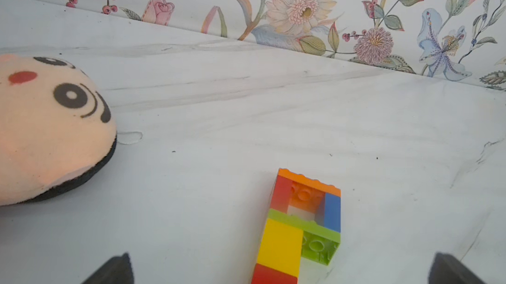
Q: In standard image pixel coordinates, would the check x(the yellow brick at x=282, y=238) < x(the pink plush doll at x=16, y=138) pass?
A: No
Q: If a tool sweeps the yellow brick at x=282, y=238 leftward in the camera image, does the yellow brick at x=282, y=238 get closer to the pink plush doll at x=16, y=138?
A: Yes
